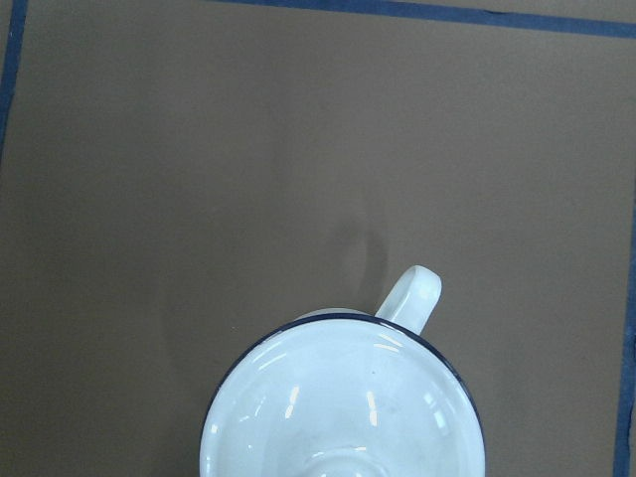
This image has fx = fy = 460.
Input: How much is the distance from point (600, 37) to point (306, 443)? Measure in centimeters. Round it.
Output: 29 cm
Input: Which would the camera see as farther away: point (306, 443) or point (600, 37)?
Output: point (600, 37)
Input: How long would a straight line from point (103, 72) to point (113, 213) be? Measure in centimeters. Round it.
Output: 9 cm
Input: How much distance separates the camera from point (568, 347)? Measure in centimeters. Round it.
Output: 27 cm
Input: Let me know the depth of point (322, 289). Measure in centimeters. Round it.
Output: 28 cm
